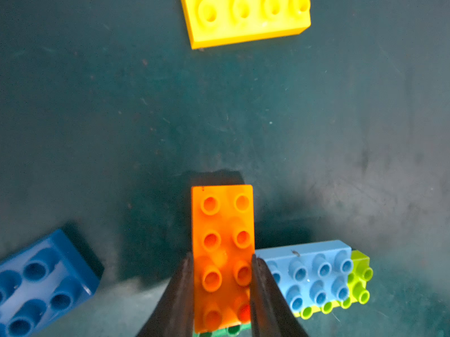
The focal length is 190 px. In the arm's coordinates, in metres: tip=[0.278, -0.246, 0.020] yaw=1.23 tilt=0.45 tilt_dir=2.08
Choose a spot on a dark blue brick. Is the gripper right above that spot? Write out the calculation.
Dark blue brick: pixel (23, 288)
Spot straight below the gripper: (224, 271)
Error right in the picture: about -0.081 m
Error up in the picture: about 0.008 m (measured in the arm's xy plane; from this camera angle, the point appears below the landing spot)
Picture right, in the arm's axes = (cos(yaw), sin(yaw)) = (cos(1.23), sin(1.23)) = (0.334, 0.942)
Picture up, in the arm's axes = (-sin(yaw), cos(yaw)) = (-0.942, 0.334)
Move = error right * picture right + error up * picture up = -0.081 * (0.334, 0.942) + 0.008 * (-0.942, 0.334) = (-0.035, -0.074) m
Goal = tip + move = (0.278, -0.246) + (-0.035, -0.074) = (0.243, -0.320) m
Length of the move = sqrt((-0.035)^2 + (-0.074)^2) = 0.082 m
Lined up (within 0.02 m)? 0.082 >= 0.02, so no
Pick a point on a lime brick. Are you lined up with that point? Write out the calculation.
Lime brick: pixel (361, 277)
Spot straight below the gripper: (224, 271)
Error right in the picture: about 0.087 m
Error up in the picture: about -0.019 m
Picture right, in the arm's axes = (cos(yaw), sin(yaw)) = (cos(1.23), sin(1.23)) = (0.334, 0.942)
Picture up, in the arm's axes = (-sin(yaw), cos(yaw)) = (-0.942, 0.334)
Move = error right * picture right + error up * picture up = 0.087 * (0.334, 0.942) + (-0.019) * (-0.942, 0.334) = (0.047, 0.076) m
Goal = tip + move = (0.278, -0.246) + (0.047, 0.076) = (0.325, -0.170) m
Length of the move = sqrt(0.047^2 + 0.076^2) = 0.089 m
Lined up (within 0.02 m)? 0.089 >= 0.02, so no
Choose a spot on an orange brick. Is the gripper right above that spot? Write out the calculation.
Orange brick: pixel (224, 234)
Spot straight below the gripper: (224, 271)
Error right in the picture: about -0.001 m
Error up in the picture: about 0.021 m
Picture right, in the arm's axes = (cos(yaw), sin(yaw)) = (cos(1.23), sin(1.23)) = (0.334, 0.942)
Picture up, in the arm's axes = (-sin(yaw), cos(yaw)) = (-0.942, 0.334)
Move = error right * picture right + error up * picture up = -0.001 * (0.334, 0.942) + 0.021 * (-0.942, 0.334) = (-0.020, 0.006) m
Goal = tip + move = (0.278, -0.246) + (-0.020, 0.006) = (0.258, -0.240) m
Length of the move = sqrt((-0.020)^2 + 0.006^2) = 0.021 m
Lined up (within 0.02 m)? 0.021 >= 0.02, so no
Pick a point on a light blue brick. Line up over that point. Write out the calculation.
Light blue brick: pixel (311, 268)
Spot straight below the gripper: (224, 271)
Error right in the picture: about 0.047 m
Error up in the picture: about -0.004 m
Picture right, in the arm's axes = (cos(yaw), sin(yaw)) = (cos(1.23), sin(1.23)) = (0.334, 0.942)
Picture up, in the arm's axes = (-sin(yaw), cos(yaw)) = (-0.942, 0.334)
Move = error right * picture right + error up * picture up = 0.047 * (0.334, 0.942) + (-0.004) * (-0.942, 0.334) = (0.019, 0.043) m
Goal = tip + move = (0.278, -0.246) + (0.019, 0.043) = (0.297, -0.203) m
Length of the move = sqrt(0.019^2 + 0.043^2) = 0.047 m
Lined up to begin with (within 0.02 m)? 0.047 >= 0.02, so no
